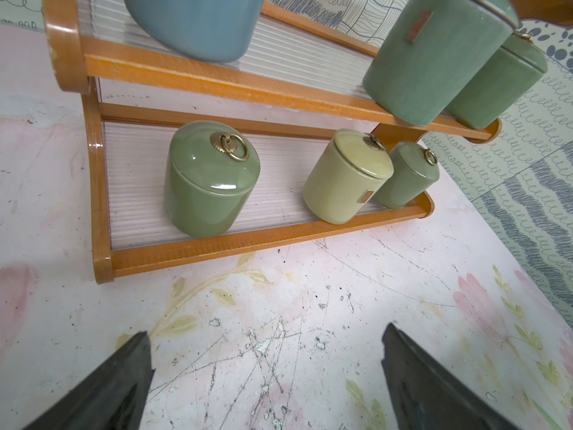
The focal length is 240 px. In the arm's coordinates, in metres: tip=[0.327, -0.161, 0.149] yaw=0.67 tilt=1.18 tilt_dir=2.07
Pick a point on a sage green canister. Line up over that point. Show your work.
Sage green canister: pixel (212, 166)
Where the gripper would land: (204, 383)
Offset right in the image ≈ -0.033 m (as if seen from straight overhead; perspective puts the point's pixel right of the landing spot)
Offset up in the image ≈ 0.116 m
Image right, in the arm's axes = (cos(yaw), sin(yaw)) = (cos(0.67), sin(0.67)) = (0.784, 0.621)
Image up, in the arm's axes = (-sin(yaw), cos(yaw)) = (-0.621, 0.784)
Move = offset right × image right + offset up × image up = -0.033 × (0.784, 0.621) + 0.116 × (-0.621, 0.784) = (-0.098, 0.070) m
Goal = tip + move = (0.327, -0.161) + (-0.098, 0.070) = (0.229, -0.091) m
Length of the move = √((-0.098)² + 0.070²) = 0.120 m
Already lined up (within 0.02 m)? 0.120 ≥ 0.02, so no
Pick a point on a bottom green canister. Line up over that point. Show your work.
Bottom green canister: pixel (415, 162)
Where the gripper would land: (204, 383)
Offset right in the image ≈ 0.235 m
Offset up in the image ≈ 0.240 m
Image right, in the arm's axes = (cos(yaw), sin(yaw)) = (cos(0.67), sin(0.67)) = (0.784, 0.621)
Image up, in the arm's axes = (-sin(yaw), cos(yaw)) = (-0.621, 0.784)
Move = offset right × image right + offset up × image up = 0.235 × (0.784, 0.621) + 0.240 × (-0.621, 0.784) = (0.035, 0.334) m
Goal = tip + move = (0.327, -0.161) + (0.035, 0.334) = (0.362, 0.173) m
Length of the move = √(0.035² + 0.334²) = 0.336 m
Already lined up (within 0.02 m)? 0.336 ≥ 0.02, so no
